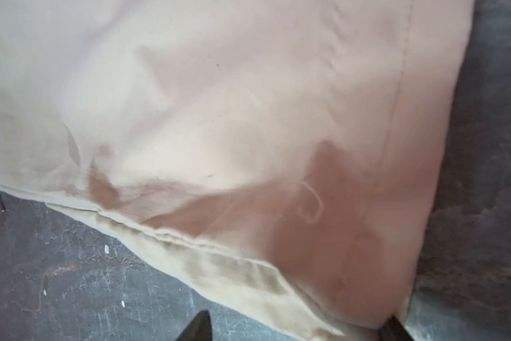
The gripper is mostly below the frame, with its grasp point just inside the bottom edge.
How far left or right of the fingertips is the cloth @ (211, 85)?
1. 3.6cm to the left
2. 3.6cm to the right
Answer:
1. 3.6cm to the left
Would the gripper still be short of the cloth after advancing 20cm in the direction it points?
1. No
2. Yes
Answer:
1. No
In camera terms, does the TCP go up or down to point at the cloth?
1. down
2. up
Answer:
2. up
